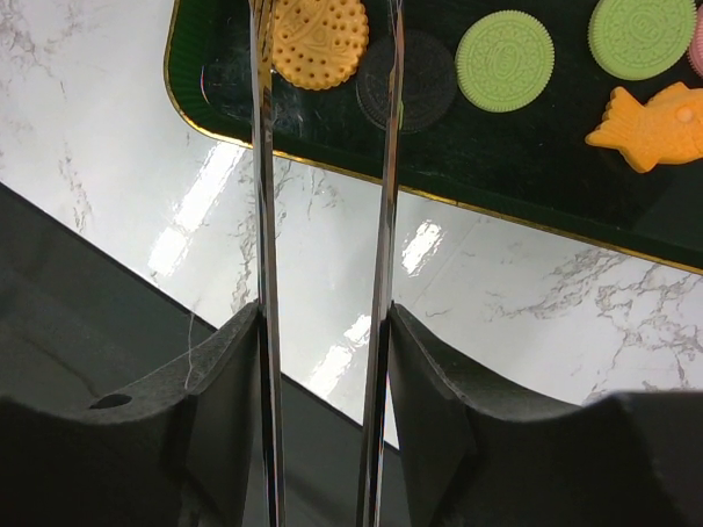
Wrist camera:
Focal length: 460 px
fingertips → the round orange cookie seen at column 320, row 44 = 5.1 in
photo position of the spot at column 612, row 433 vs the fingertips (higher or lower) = lower
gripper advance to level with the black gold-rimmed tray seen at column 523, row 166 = 3.8 in
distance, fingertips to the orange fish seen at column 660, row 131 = 6.9 in
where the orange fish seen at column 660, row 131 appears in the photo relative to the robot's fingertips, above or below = above
